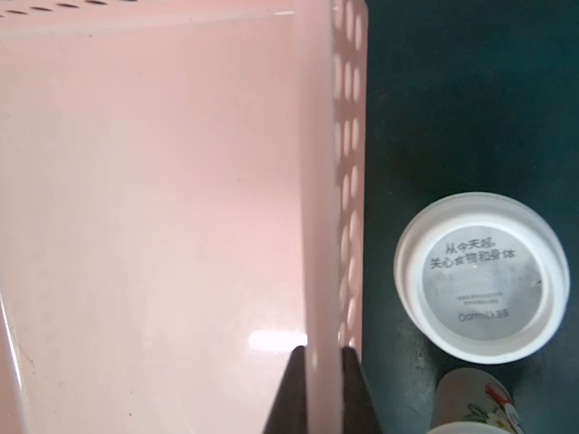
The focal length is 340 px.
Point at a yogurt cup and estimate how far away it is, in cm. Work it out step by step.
Position in the image: (480, 260)
Endpoints: (425, 335), (542, 218)
Apparent size = √((542 − 425)² + (335 − 218)²) = 165 px
True size ≈ 7.0 cm
Depth = focal length × true size / apparent size = 340 × 7.0 / 165 = 14.4 cm
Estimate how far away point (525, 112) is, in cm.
20.4
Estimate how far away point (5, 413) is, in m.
0.218
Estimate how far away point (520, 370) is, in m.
0.218
